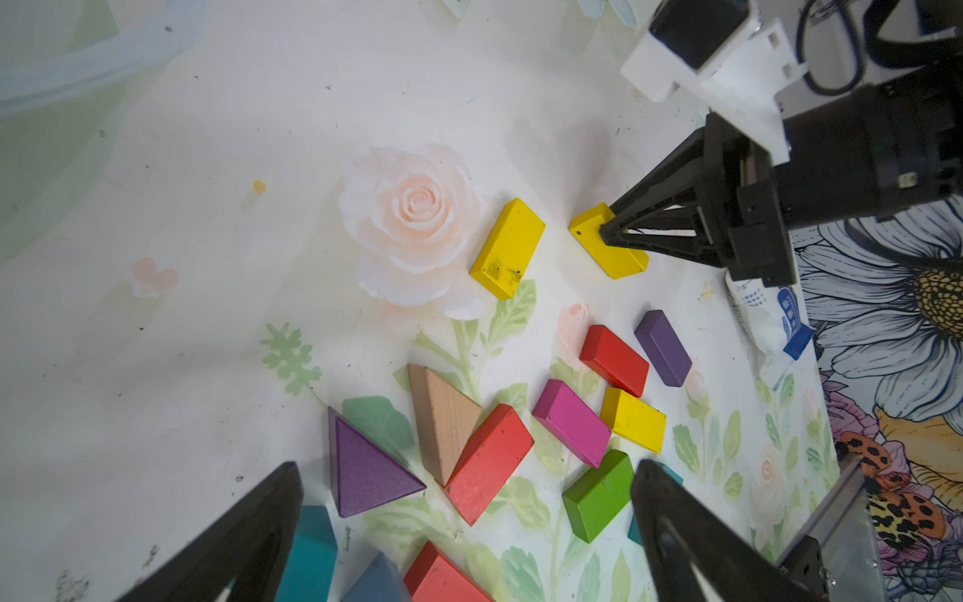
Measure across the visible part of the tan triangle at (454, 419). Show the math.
Physical size ≈ 3.6 cm
Edges: (417, 426), (481, 415)
Size in the image = √((481 − 417)² + (426 − 415)²) = 65 px
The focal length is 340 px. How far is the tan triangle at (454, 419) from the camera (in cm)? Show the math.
Distance = focal length × physical size / size in the image = 340 × 3.6 / 65 = 18.8 cm
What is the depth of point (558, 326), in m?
0.260
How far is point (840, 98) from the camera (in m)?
0.167
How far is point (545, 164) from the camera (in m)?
0.273
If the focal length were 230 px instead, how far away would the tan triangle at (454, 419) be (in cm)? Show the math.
Distance = focal length × physical size / size in the image = 230 × 3.6 / 65 = 12.7 cm
